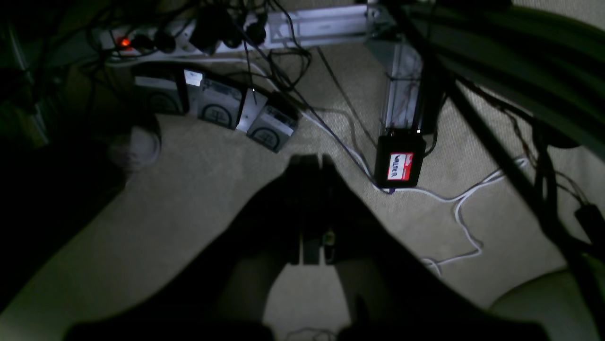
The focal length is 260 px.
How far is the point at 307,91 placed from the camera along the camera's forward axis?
589 mm

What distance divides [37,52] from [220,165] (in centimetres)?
41.2

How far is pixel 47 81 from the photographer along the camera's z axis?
520 millimetres

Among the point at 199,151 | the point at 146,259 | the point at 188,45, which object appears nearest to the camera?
the point at 188,45

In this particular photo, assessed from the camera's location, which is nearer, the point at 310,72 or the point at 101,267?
the point at 310,72

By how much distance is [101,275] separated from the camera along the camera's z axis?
1049 mm

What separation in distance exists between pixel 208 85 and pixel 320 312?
923mm

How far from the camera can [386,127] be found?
1.906 feet

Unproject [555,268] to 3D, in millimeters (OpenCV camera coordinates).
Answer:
(902, 346, 918)

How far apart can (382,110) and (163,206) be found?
70.4 cm

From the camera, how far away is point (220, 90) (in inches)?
21.97

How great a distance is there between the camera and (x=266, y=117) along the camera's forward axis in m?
0.586

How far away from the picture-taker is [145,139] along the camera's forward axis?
2.026ft

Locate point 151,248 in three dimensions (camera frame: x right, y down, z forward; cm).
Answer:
(-57.1, 27.6, 93.2)

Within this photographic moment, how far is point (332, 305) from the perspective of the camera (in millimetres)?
995

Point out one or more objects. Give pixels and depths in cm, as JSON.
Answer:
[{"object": "carpet", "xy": [198, 199], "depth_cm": 78.1}]

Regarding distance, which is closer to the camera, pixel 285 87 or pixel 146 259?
pixel 285 87

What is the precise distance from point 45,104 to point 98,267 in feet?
2.489
